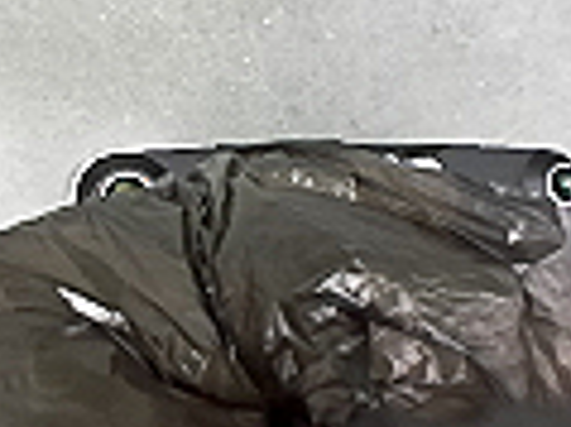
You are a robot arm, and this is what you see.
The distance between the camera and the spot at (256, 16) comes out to seventy-nine centimetres.
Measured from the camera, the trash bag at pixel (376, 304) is twelve centimetres away.
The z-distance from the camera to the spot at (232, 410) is twelve centimetres.
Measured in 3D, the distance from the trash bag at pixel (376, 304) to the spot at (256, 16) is seventy-seven centimetres.
